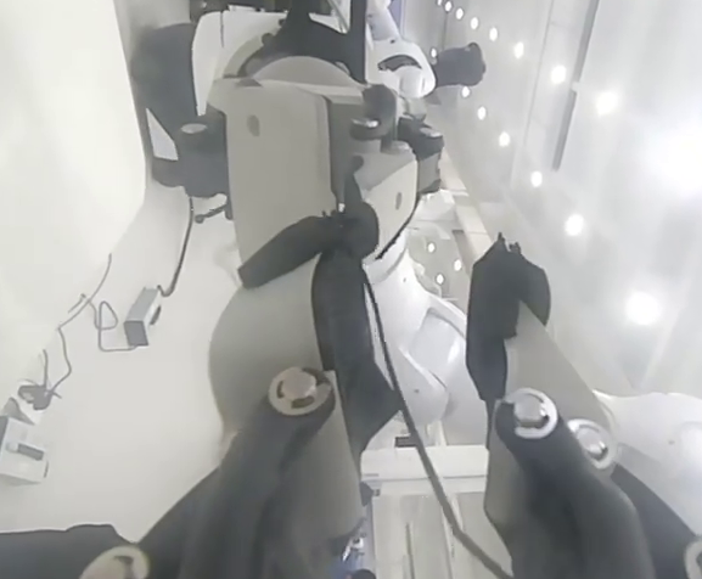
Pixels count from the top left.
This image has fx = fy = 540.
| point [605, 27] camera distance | 500.5 cm. |
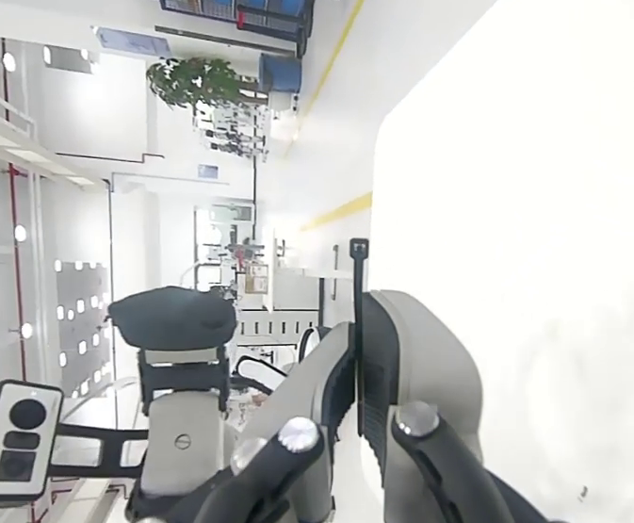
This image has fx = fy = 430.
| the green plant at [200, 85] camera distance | 539.4 cm. |
